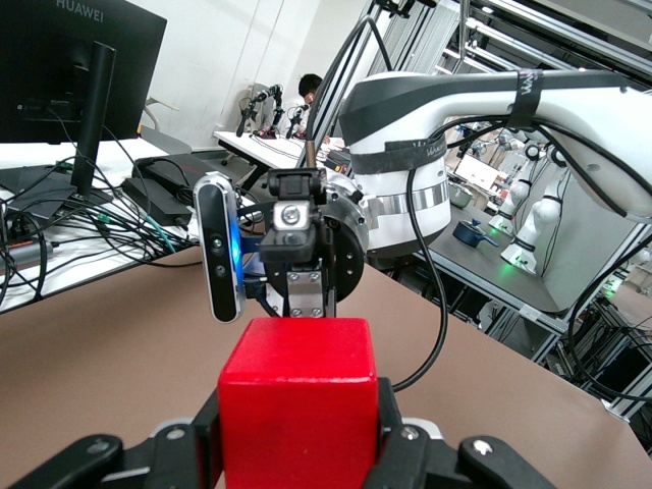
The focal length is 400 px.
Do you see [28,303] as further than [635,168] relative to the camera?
Yes

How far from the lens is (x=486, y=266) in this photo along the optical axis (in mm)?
2093

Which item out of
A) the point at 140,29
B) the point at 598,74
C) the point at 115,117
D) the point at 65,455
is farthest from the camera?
the point at 115,117

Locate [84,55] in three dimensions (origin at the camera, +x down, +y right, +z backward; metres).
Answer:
(-0.399, -0.505, -0.805)

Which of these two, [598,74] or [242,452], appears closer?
[242,452]

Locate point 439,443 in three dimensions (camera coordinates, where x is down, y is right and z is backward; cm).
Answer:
(5.6, 3.2, -11.2)

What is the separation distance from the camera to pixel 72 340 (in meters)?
0.555

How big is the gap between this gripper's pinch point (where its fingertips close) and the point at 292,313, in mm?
135

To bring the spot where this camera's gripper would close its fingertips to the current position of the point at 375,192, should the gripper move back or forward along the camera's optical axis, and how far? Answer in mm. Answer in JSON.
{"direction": "forward", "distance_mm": 232}

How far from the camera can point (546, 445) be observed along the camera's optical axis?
844 millimetres

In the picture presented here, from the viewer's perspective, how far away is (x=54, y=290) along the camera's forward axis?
62.2cm

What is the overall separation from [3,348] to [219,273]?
402mm

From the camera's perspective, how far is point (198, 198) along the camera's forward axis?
28.8cm

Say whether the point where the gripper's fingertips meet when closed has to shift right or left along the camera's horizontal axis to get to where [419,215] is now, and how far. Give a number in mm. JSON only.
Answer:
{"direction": "right", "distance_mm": 100}

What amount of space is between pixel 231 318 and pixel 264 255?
0.116 metres

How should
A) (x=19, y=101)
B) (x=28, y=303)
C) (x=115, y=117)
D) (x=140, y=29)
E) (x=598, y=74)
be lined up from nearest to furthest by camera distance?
(x=598, y=74) < (x=28, y=303) < (x=19, y=101) < (x=140, y=29) < (x=115, y=117)

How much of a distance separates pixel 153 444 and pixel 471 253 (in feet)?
7.412

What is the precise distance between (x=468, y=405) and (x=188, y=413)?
1.939ft

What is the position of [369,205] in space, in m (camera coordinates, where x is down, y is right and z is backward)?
(-0.044, 0.040, -0.398)

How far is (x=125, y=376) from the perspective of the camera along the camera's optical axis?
0.542 meters

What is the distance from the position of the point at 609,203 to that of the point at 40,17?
0.923 metres

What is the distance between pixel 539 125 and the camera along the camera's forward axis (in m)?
0.370

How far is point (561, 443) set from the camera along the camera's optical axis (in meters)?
0.879

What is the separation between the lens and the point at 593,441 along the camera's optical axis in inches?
37.24

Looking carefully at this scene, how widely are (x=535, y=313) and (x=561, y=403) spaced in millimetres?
823

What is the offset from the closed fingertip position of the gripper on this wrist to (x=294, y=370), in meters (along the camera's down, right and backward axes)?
(-0.025, 0.000, 0.042)

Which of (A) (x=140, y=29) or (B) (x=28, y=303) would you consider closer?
(B) (x=28, y=303)
